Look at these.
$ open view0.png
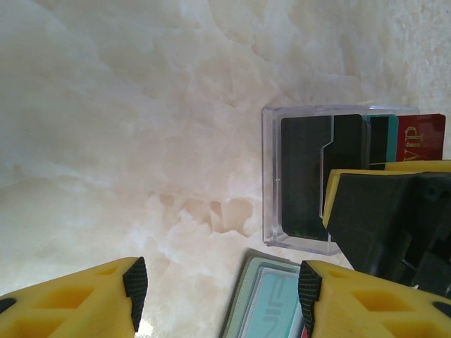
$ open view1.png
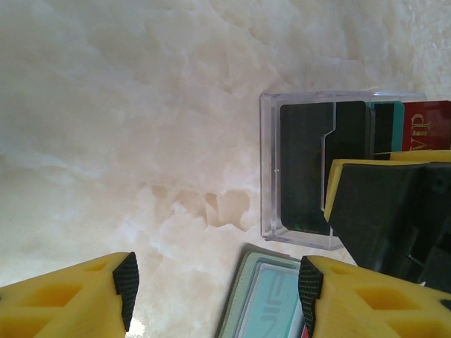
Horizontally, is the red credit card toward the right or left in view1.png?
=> Right.
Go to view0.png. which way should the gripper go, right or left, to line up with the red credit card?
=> Right.
